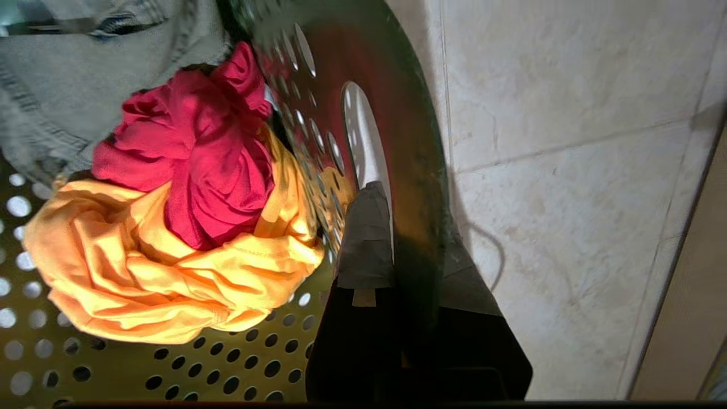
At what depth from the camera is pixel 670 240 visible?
590 millimetres

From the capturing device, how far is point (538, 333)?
639 mm

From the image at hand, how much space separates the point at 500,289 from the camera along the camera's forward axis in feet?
1.908

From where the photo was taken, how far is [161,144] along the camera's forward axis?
0.271 m

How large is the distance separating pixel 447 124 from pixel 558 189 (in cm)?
19.7

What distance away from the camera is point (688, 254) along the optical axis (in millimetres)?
584

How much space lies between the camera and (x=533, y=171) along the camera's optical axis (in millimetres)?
494

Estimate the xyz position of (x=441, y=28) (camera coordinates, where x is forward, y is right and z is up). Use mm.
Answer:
(407, 83, 196)

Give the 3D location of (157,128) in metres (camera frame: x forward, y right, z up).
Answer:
(0.269, -0.156, 0.056)

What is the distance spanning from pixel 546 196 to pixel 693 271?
0.307 metres

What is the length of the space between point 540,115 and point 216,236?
41.1cm

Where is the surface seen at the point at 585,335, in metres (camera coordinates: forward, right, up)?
(0.661, 0.399, -0.242)

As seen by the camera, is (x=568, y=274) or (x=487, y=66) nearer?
(x=487, y=66)

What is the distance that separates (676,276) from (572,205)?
273 mm

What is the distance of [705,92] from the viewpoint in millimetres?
488

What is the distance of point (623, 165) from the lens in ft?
1.675

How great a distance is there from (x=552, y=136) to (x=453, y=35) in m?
0.190

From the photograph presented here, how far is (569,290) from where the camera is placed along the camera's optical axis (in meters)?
0.606

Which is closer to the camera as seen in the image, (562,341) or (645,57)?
(645,57)

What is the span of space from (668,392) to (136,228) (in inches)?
36.39
